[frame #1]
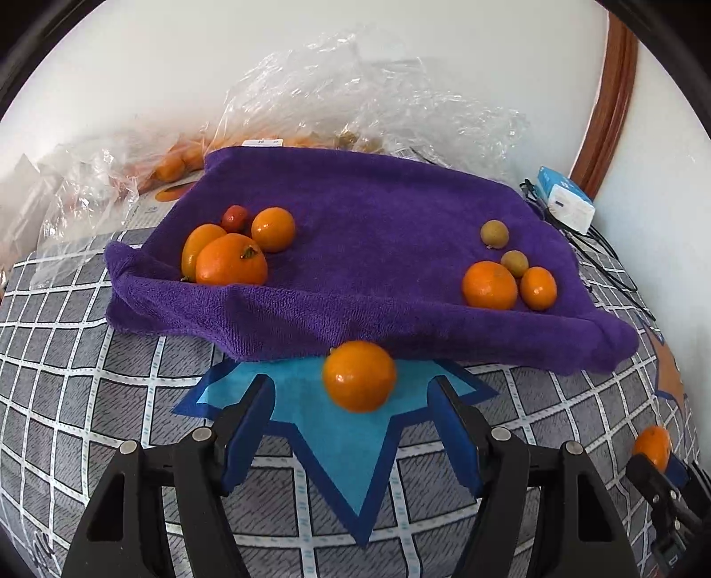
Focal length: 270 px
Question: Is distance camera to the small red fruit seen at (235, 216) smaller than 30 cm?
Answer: yes

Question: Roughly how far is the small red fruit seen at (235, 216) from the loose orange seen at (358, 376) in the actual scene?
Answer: roughly 14.9 cm

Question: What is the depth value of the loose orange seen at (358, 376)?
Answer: It's about 11.5 cm away.

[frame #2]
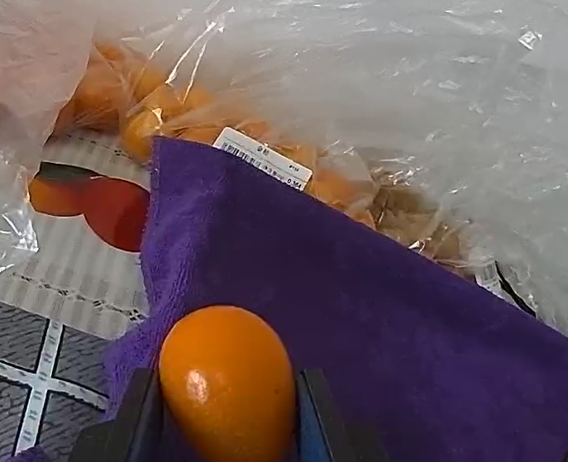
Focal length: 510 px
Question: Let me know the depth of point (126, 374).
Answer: Depth: 15.0 cm.

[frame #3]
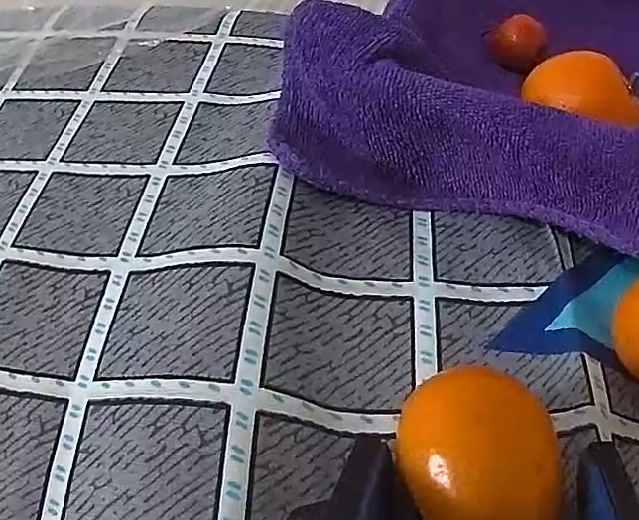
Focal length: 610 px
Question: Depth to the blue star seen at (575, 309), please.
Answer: Somewhere near 15.1 cm.

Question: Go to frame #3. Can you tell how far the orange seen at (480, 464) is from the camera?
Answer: Roughly 9.7 cm from the viewpoint.

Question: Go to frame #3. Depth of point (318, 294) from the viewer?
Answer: About 15.5 cm.

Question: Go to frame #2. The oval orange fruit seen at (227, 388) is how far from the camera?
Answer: About 10.0 cm.

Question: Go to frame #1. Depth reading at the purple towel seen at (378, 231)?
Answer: That's 21.6 cm.

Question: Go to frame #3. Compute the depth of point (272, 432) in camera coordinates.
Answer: I'd estimate 12.7 cm.

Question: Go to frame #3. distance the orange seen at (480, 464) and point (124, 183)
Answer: Approximately 14.0 cm.

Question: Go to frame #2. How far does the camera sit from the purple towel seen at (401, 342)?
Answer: 26.7 cm.

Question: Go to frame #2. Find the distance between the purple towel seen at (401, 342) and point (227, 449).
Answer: Looks like 18.6 cm.

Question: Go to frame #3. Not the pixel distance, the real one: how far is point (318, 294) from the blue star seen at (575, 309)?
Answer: Somewhere around 6.8 cm.

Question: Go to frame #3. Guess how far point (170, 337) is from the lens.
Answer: About 14.4 cm from the camera.

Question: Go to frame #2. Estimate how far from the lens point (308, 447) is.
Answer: Close to 9.8 cm.

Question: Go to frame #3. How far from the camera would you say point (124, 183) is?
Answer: Roughly 18.7 cm.

